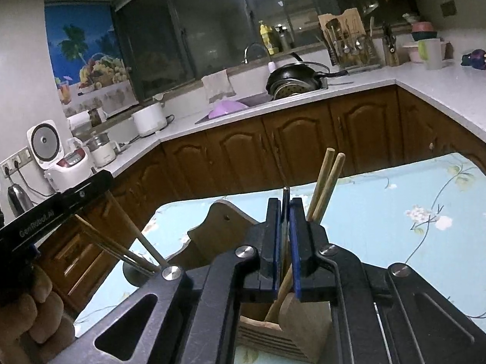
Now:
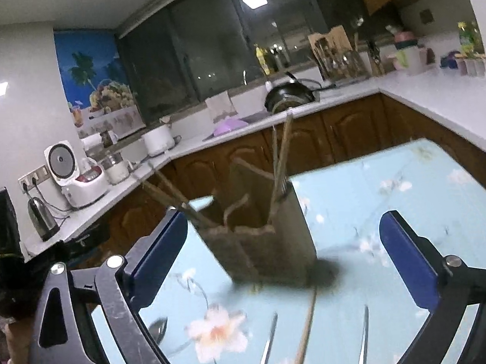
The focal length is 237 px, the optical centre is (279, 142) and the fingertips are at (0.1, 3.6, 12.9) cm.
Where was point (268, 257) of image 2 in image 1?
[271, 342]
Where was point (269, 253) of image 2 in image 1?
[272, 340]
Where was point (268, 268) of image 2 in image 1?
[268, 346]
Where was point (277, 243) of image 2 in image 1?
[284, 338]
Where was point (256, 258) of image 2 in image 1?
[253, 338]
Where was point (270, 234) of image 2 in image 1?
[275, 330]
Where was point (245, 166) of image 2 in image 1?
[233, 209]
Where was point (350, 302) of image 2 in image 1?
out of view
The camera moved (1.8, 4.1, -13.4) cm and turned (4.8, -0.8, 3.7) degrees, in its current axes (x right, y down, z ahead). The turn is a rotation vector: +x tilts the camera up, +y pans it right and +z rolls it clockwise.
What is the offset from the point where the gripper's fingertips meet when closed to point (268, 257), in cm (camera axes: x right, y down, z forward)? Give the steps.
In image 1: (271, 342)
Lens distortion: too large to triangulate
Estimated depth ≈ 27.1 cm
Right of the camera ≈ -1.4 cm
Down from the camera ≈ 14.4 cm
Offset = (right, down, depth) - fingertips = (-1.4, 14.4, 27.1) - (0.1, 3.6, 12.9) = (-1.5, 10.8, 14.2) cm
Between the fingers? no
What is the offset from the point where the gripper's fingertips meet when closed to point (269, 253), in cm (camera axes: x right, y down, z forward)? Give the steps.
In image 1: (272, 340)
Lens distortion: too large to triangulate
Estimated depth ≈ 26.9 cm
Right of the camera ≈ -1.3 cm
Down from the camera ≈ 13.8 cm
Offset = (right, down, depth) - fingertips = (-1.3, 13.8, 26.9) - (0.1, 3.6, 12.9) = (-1.4, 10.2, 14.0) cm
Between the fingers? no
